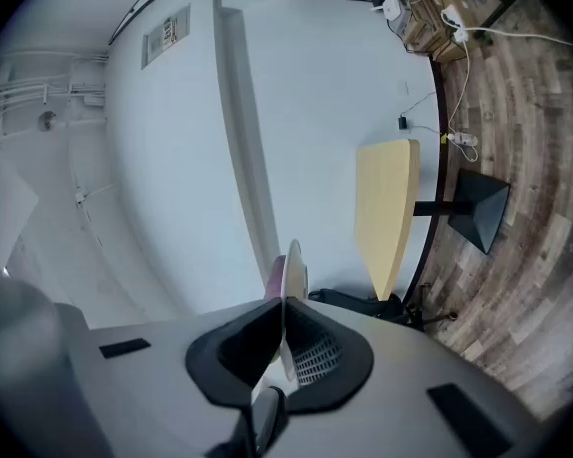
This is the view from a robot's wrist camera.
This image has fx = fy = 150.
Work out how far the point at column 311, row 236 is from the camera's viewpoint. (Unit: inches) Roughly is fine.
It's roughly 47 in from the lens.
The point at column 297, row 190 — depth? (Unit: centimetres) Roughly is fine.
Maybe 106 cm.
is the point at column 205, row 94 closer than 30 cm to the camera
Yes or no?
no
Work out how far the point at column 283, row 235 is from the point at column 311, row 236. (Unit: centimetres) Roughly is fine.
They're about 23 cm apart.
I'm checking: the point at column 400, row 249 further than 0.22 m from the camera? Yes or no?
yes
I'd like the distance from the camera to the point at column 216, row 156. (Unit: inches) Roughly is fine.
Around 34 in.
